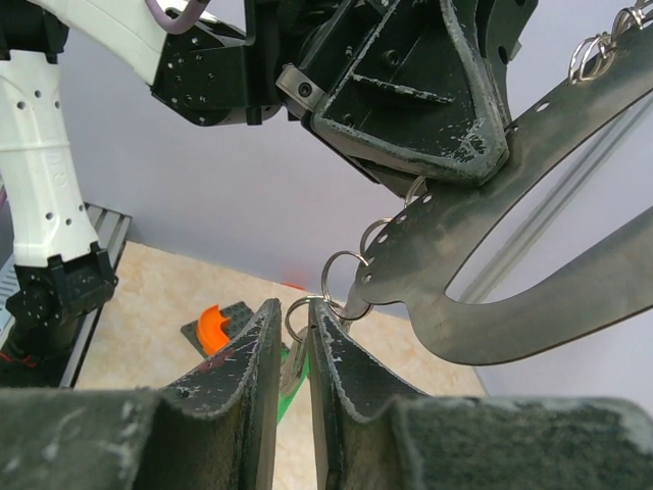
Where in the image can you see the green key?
[286, 388]

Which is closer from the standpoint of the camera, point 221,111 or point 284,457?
point 221,111

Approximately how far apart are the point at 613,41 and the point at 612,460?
0.135m

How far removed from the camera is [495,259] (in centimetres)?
95.1

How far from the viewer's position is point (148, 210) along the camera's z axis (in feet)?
2.502

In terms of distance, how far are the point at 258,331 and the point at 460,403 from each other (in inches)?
3.24

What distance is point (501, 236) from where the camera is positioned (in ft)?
3.059

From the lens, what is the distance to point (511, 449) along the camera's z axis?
3.1 cm

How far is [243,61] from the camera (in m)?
0.256

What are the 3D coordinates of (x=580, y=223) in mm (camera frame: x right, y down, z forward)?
(469, -41, 833)

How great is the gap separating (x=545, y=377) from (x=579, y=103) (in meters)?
0.793

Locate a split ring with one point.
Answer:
(325,271)

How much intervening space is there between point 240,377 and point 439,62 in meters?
0.126

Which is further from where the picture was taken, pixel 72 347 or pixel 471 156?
pixel 72 347

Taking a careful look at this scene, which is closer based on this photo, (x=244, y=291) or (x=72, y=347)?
(x=72, y=347)

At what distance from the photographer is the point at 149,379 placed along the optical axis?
0.541 meters

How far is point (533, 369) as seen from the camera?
32.35 inches

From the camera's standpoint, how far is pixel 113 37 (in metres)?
0.301

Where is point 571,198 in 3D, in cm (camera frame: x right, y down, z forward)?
(46.8, -8.9, 86.0)
